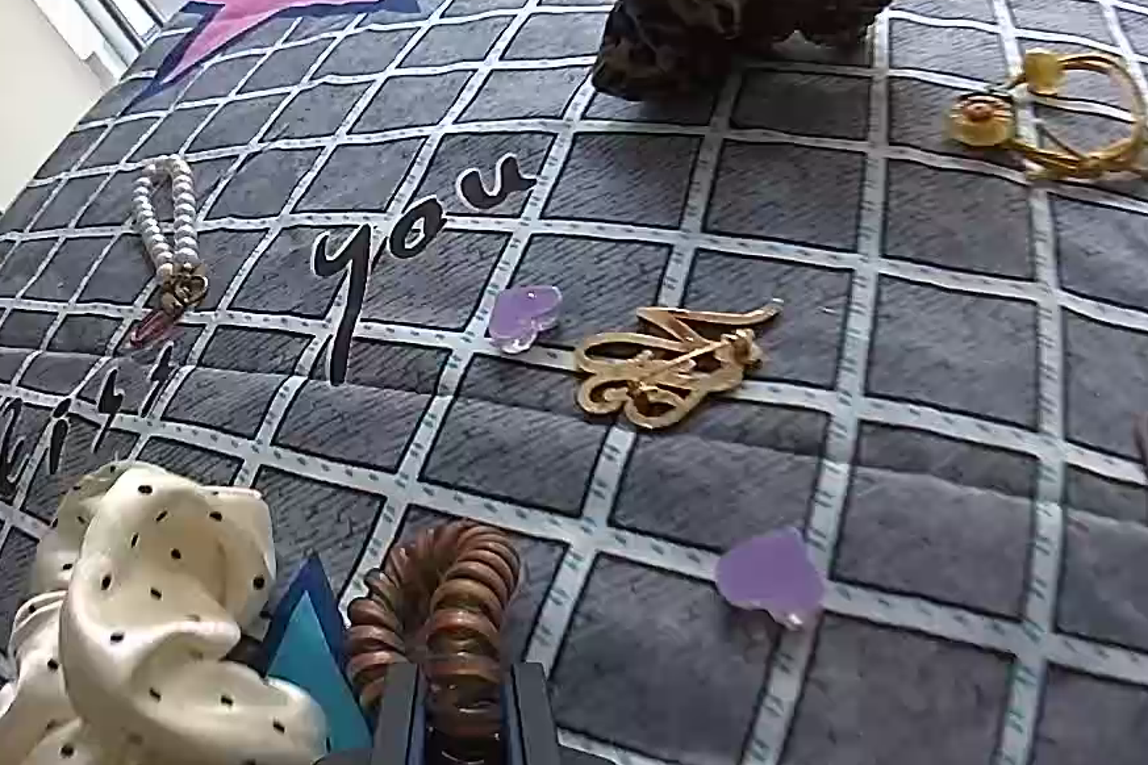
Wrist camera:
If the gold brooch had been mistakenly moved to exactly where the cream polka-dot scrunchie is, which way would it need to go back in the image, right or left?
Right

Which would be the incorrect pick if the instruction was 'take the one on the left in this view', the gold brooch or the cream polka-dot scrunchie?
The gold brooch

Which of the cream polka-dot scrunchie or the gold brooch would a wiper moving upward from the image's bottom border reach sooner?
The cream polka-dot scrunchie

